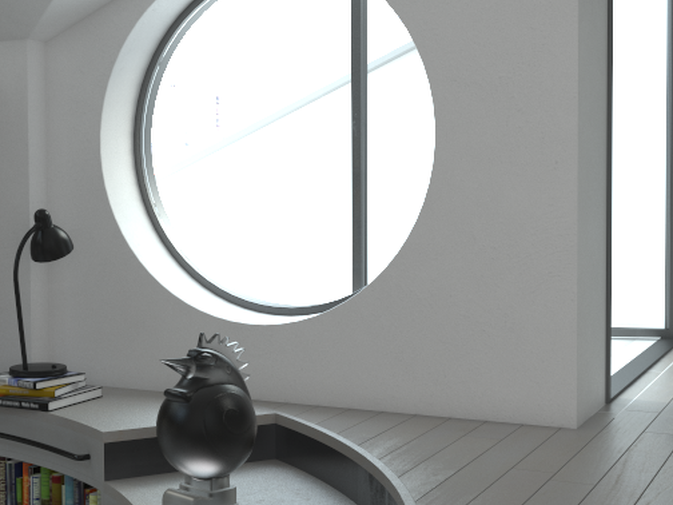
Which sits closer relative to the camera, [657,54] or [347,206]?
[347,206]

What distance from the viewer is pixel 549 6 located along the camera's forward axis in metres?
4.17

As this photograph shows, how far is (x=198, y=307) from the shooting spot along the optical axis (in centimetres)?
479

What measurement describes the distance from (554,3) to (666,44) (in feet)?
80.6

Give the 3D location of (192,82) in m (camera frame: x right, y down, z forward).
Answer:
(-4.38, -5.20, 35.83)

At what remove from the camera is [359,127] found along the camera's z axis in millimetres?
22342

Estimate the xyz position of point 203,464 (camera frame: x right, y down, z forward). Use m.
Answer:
(-0.41, 0.65, 3.61)

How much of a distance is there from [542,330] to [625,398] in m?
0.76

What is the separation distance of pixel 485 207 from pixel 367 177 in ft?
124

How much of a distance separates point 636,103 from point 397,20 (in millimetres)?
25583

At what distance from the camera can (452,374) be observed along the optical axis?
172 inches

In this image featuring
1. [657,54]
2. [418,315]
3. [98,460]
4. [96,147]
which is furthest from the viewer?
[657,54]

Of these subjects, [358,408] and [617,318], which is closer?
[358,408]

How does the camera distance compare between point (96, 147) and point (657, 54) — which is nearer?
point (96, 147)

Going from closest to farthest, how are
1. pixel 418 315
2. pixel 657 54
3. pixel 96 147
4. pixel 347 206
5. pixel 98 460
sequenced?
1. pixel 98 460
2. pixel 418 315
3. pixel 96 147
4. pixel 347 206
5. pixel 657 54

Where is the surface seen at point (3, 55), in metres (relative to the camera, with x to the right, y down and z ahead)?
(-1.42, -0.84, 4.94)

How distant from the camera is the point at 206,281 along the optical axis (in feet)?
16.6

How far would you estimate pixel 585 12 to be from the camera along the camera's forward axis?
13.9ft

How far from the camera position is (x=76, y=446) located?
13.9ft

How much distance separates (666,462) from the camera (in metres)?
3.72

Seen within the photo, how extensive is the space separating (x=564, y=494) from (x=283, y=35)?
33.6 m

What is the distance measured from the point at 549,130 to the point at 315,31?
107ft

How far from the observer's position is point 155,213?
5.14 m
